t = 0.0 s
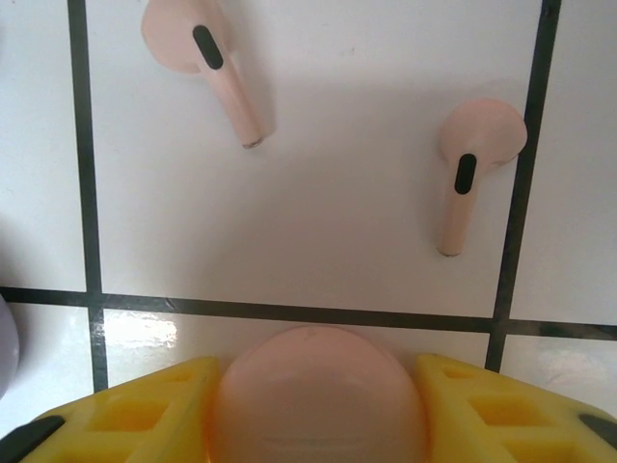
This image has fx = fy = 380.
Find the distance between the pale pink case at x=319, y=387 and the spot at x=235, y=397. about 1.9 centimetres
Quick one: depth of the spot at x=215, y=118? about 8.4 centimetres
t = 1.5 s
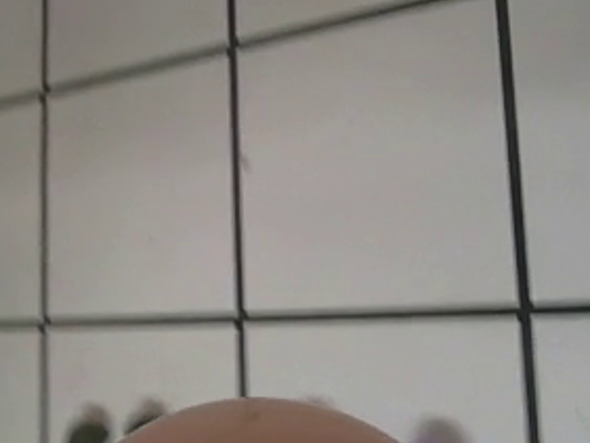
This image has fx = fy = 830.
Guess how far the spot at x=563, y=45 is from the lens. about 24.7 centimetres
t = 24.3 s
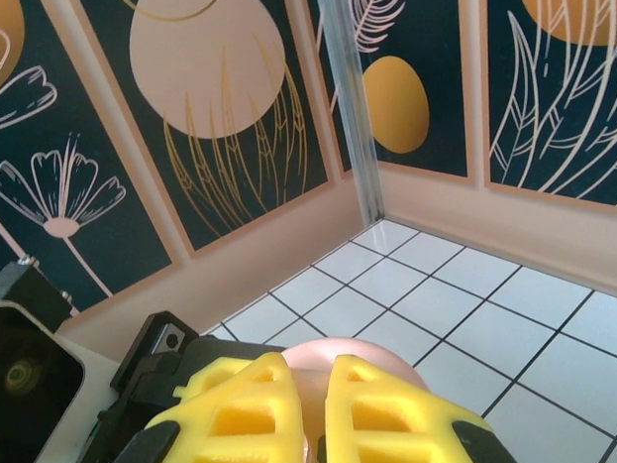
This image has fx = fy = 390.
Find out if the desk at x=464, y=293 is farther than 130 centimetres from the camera no
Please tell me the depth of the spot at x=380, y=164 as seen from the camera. about 83.7 centimetres
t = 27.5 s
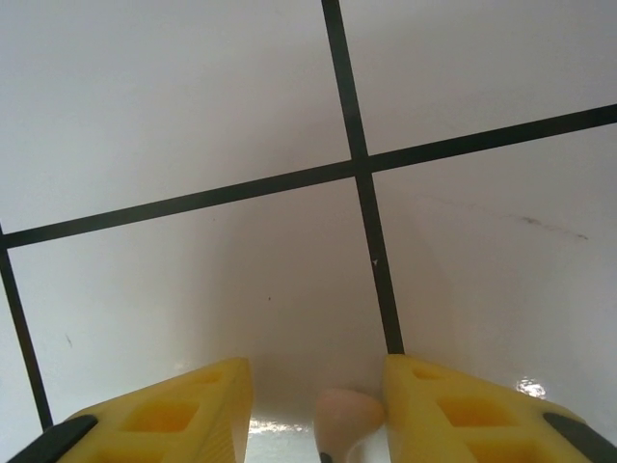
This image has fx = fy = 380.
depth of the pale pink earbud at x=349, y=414 about 9.3 centimetres
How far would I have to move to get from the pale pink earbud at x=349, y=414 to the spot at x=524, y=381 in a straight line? about 4.3 centimetres
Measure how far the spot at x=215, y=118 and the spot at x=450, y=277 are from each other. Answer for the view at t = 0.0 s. about 6.5 centimetres
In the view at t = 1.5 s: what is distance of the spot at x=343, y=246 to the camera about 27.8 centimetres
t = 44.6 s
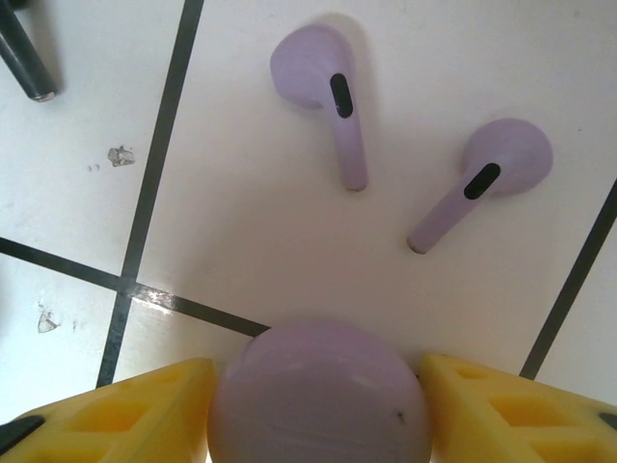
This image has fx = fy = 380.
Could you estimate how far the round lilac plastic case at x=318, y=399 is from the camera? about 7.5 centimetres
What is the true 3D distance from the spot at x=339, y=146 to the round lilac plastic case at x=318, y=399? about 5.1 centimetres
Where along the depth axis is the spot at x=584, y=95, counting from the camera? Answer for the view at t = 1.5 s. about 24.3 centimetres
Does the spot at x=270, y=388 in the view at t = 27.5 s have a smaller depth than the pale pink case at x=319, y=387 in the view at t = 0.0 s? no
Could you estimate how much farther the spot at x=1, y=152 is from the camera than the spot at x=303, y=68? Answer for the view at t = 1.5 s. about 7.6 centimetres
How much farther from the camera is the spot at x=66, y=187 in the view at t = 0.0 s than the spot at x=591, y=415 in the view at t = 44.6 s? 2.6 centimetres
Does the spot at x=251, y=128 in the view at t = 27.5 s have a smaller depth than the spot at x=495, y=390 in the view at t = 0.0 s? no
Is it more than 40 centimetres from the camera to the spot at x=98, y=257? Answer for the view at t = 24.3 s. yes
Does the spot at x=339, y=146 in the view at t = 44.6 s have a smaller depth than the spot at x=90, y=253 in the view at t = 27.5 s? yes
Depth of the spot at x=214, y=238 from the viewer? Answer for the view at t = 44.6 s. about 8.9 centimetres
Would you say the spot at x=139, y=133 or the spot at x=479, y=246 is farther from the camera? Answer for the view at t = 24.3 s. the spot at x=479, y=246
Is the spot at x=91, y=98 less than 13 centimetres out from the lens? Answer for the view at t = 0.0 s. yes
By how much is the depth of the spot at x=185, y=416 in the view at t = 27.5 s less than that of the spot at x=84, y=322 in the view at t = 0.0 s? 2.4 centimetres
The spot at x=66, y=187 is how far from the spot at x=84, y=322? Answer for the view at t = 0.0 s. about 3.4 centimetres
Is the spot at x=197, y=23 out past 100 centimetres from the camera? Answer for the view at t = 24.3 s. no
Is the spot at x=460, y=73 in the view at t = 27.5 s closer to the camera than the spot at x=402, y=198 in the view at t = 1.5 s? yes
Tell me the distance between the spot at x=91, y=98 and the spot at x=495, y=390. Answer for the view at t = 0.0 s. about 10.4 centimetres
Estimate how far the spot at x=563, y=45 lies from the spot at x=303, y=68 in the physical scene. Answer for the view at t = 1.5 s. about 8.8 centimetres
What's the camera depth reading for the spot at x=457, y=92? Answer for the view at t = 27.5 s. about 8.5 centimetres
